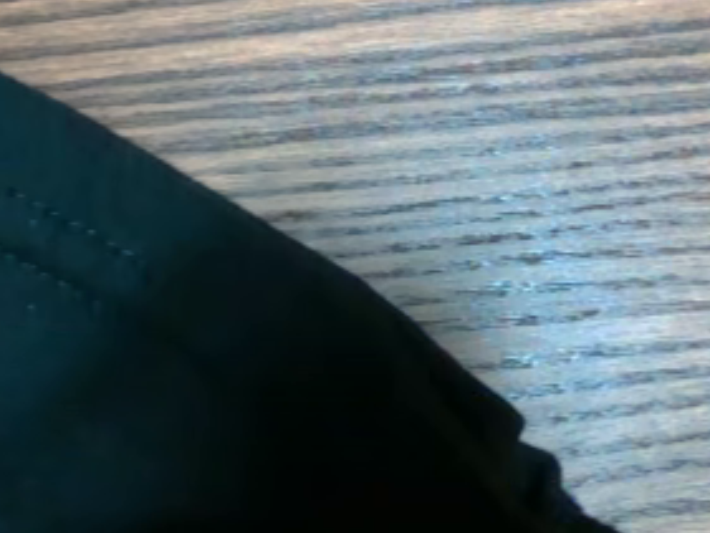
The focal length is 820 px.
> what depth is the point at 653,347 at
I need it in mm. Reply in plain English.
The point at 653,347 is at a depth of 103 mm.
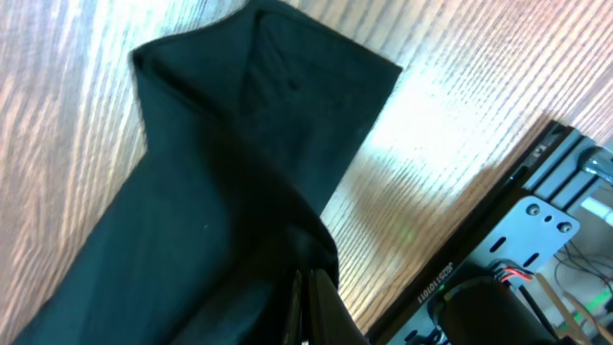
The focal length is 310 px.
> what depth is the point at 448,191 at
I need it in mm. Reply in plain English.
The point at 448,191 is at a depth of 242 mm.
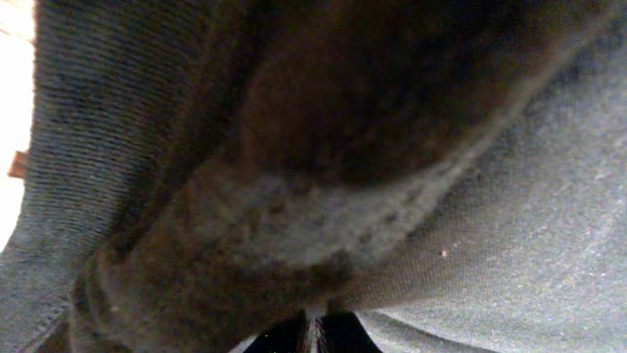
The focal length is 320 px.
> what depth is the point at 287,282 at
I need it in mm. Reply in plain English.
The point at 287,282 is at a depth of 79 mm.
